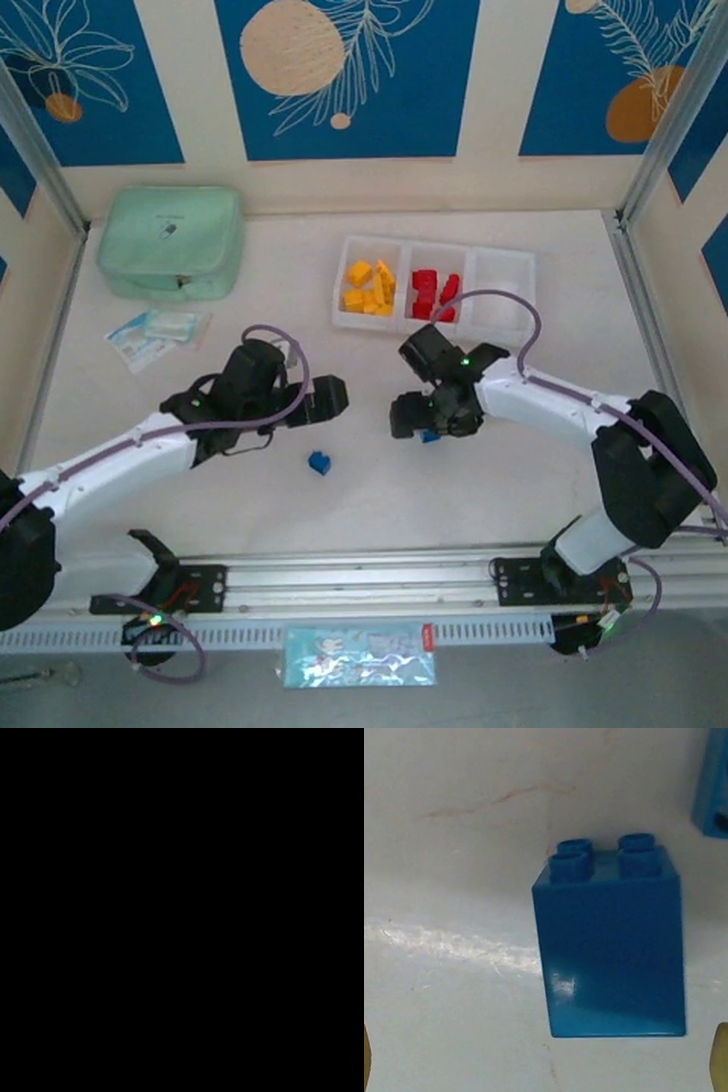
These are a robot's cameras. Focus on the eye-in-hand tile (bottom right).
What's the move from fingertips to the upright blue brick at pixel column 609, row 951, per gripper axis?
right by 15 mm, up by 15 mm, forward by 12 mm
